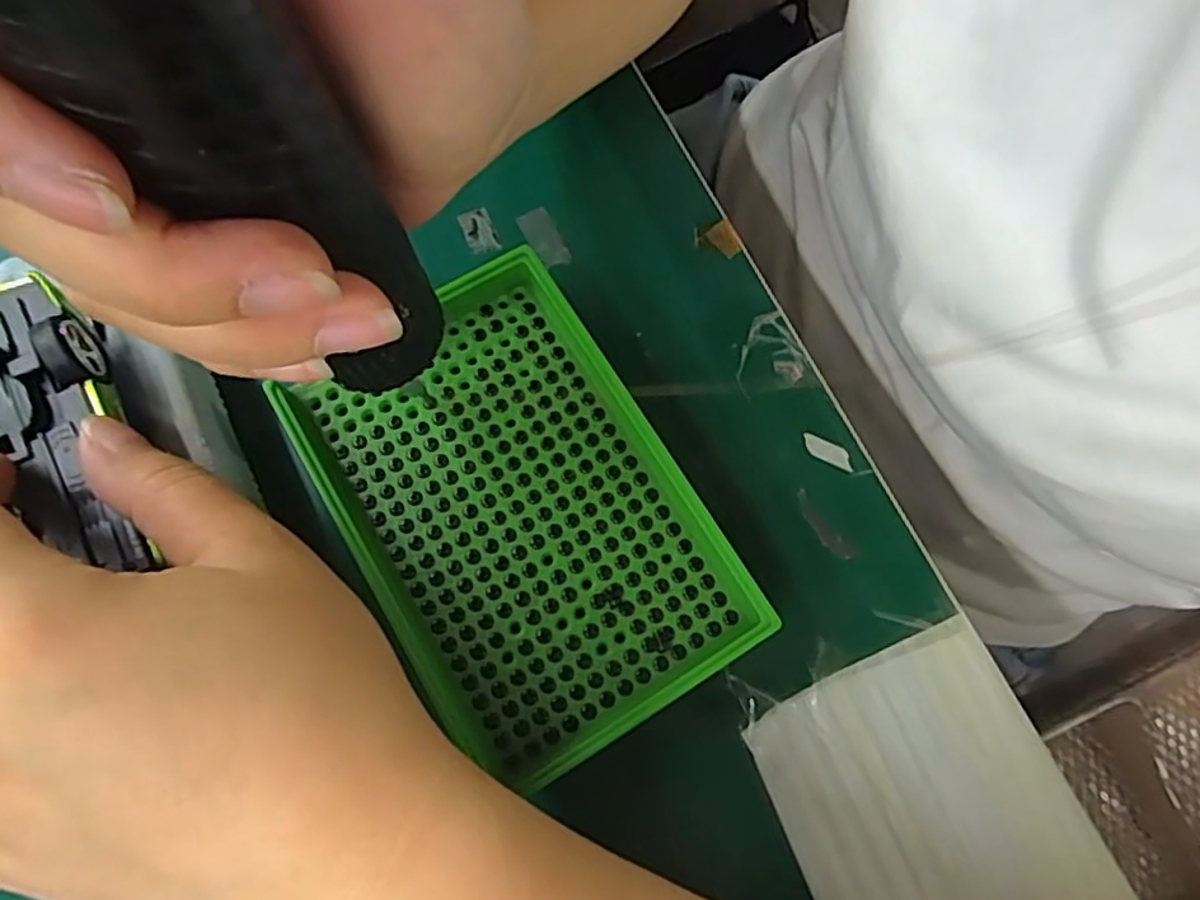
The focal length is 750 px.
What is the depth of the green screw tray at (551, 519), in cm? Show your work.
Edges: (442, 288), (702, 681)
True size ≈ 14.1 cm
Size in pixels = sqrt((702 - 442)^2 + (681 - 288)^2) = 471 px
Depth = focal length * true size / size in pixels = 750 * 14.1 / 471 = 22.5 cm
